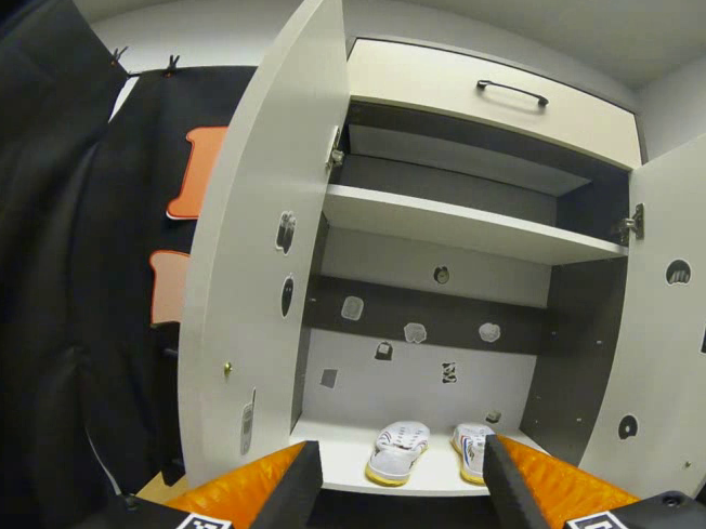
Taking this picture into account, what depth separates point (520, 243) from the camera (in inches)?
21.77

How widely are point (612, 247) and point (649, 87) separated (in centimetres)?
173.3

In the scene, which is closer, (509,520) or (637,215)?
(509,520)

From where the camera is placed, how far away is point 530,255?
642 millimetres

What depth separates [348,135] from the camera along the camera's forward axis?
599 mm

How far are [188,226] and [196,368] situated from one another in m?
0.750

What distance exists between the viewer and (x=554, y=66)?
1.189 metres

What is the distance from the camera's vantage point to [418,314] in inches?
27.54

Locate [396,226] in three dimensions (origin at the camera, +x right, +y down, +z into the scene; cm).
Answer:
(7.7, -7.8, 61.4)

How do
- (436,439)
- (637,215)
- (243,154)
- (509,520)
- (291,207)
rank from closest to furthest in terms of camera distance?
(509,520) → (243,154) → (291,207) → (637,215) → (436,439)

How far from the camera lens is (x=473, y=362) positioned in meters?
0.687

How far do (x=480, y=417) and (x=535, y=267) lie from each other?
411mm

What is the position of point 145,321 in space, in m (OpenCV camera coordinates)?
(-0.553, 0.157, 0.786)

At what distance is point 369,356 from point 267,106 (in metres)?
0.612

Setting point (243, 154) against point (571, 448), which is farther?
point (571, 448)

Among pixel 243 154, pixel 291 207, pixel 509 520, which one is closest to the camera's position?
pixel 509 520

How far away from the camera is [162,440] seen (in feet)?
2.543

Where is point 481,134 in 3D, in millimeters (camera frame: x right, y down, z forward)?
(193, -235, 481)

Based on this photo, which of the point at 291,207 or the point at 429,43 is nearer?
the point at 291,207

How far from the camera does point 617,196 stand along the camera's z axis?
18.28 inches

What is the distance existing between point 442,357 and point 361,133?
53.4 centimetres

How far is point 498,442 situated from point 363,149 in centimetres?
65.0

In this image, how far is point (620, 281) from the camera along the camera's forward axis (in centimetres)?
43.6
